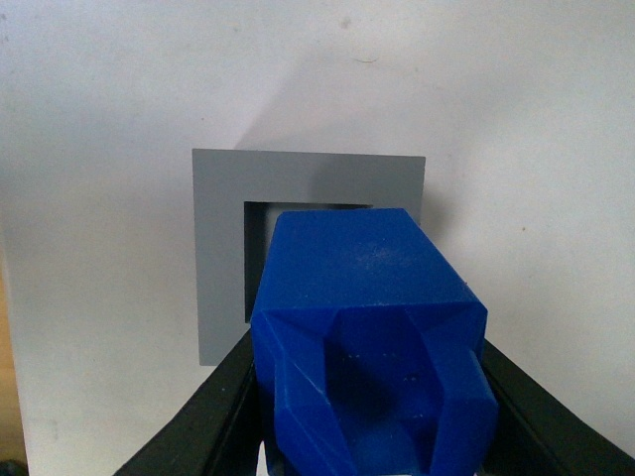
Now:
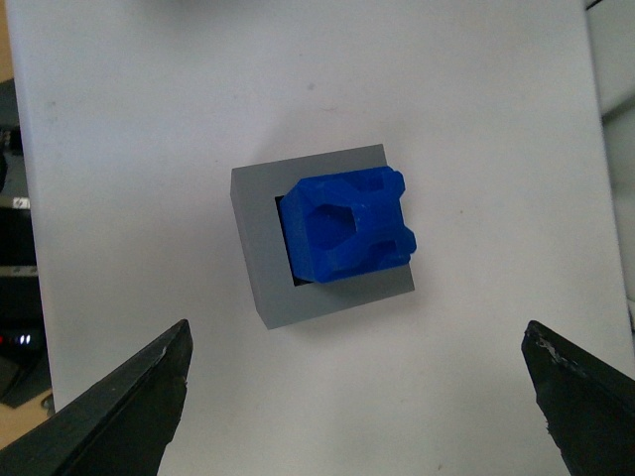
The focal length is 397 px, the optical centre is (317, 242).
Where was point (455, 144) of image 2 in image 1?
[543, 131]
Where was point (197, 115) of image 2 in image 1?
[184, 52]
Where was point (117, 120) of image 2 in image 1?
[83, 49]
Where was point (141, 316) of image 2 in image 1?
[99, 292]
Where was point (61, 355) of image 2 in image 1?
[14, 318]
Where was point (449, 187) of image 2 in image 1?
[516, 192]
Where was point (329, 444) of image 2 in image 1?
hidden
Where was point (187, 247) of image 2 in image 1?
[156, 222]
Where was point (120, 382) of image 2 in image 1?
on the gripper
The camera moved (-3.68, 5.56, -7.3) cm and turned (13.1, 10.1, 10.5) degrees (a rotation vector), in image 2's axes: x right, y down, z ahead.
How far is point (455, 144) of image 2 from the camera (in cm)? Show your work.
Match in image 1: (543, 131)
Lens distortion: small
Corrected for the turn = (543, 131) rotated by (-13.1, -10.1, -10.5) degrees = (438, 200)
Parallax in y = 200 - 144 = 56 px
Pixels from centre = 200 - 242 = -42 px
Depth = (focal length · move down - pixels from centre · move ahead) / parallax = (397 · 5.56 - (-42) · (-7.3)) / 56 = (2207.32 - 306.6) / 56 = 1900.72 / 56 = 33.9 cm
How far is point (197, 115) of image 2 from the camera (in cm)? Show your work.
Match in image 1: (184, 52)
Lens distortion: small
Corrected for the turn = (184, 52) rotated by (-13.1, -10.1, -10.5) degrees = (88, 176)
Parallax in x = 88 - 197 = -109 px
Pixels from centre = 88 - 317 = -229 px
Depth = (focal length · move right - pixels from centre · move ahead) / parallax = (397 · (-3.68) - (-229) · (-7.3)) / (-109) = (-1460.96 - 1671.7) / (-109) = -3132.66 / (-109) = 28.7 cm
